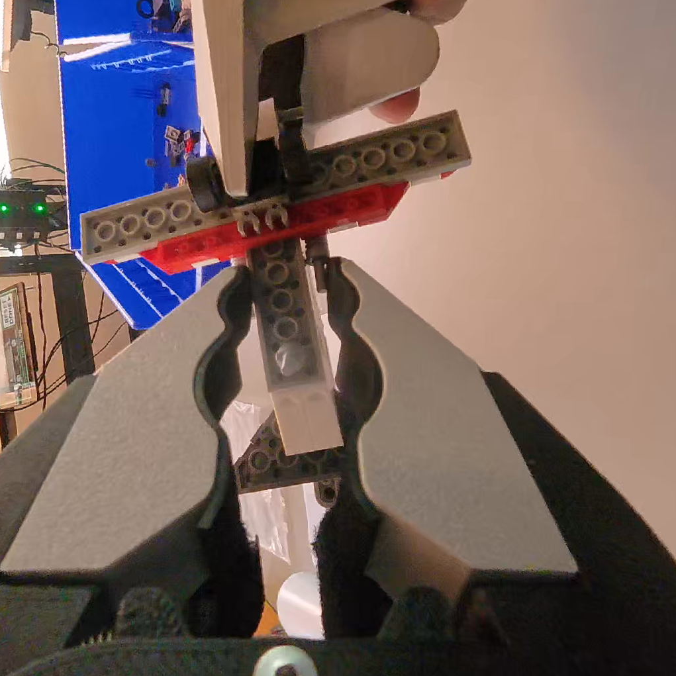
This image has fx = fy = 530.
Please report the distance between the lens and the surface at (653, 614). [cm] 6.4 cm or so.
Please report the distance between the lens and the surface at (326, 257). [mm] Roughly 141 mm from the viewpoint.
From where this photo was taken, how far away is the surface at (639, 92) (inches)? I'd estimate 7.9 in.
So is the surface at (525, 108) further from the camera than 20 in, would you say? No
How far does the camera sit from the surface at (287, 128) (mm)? I'd say 136 mm.
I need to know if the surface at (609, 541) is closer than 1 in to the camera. No
